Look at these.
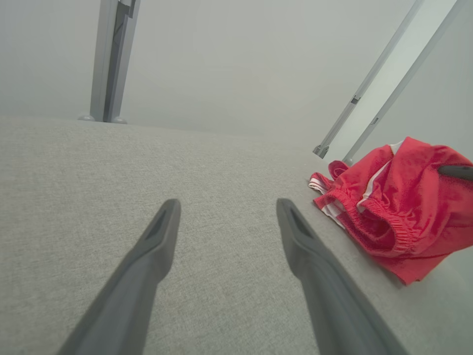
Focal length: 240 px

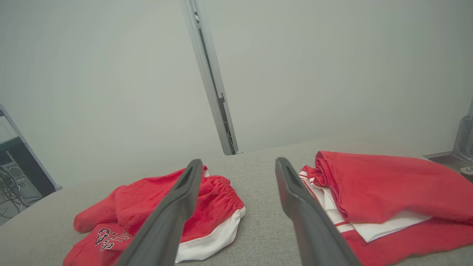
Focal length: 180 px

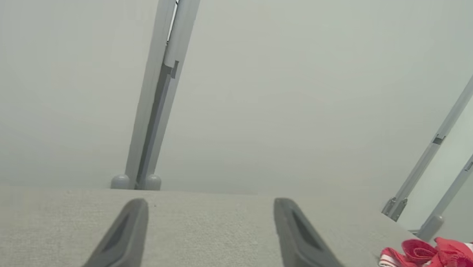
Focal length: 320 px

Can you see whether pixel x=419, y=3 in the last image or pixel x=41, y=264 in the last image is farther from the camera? It's pixel x=419, y=3 in the last image.
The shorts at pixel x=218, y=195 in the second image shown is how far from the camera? It's about 10.4 in away.
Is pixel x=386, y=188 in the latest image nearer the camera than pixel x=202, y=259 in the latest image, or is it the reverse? The nearer one is pixel x=202, y=259 in the latest image.
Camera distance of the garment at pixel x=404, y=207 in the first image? 11.7 in or so.
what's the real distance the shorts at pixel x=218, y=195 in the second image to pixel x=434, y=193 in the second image Looks like 10.8 in.
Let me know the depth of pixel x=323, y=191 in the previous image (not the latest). 10.8 in, roughly.
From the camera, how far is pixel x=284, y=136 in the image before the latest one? 29.6 in, roughly.
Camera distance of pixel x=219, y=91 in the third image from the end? 27.2 in.
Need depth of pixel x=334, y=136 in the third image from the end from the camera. The camera is 45.9 in from pixel x=334, y=136 in the third image from the end.
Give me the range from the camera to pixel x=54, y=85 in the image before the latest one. 27.5 in from the camera.
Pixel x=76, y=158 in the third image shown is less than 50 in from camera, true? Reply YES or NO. YES.
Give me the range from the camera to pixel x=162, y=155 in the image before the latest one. About 31.9 in from the camera.
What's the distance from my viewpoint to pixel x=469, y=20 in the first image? About 30.8 in.
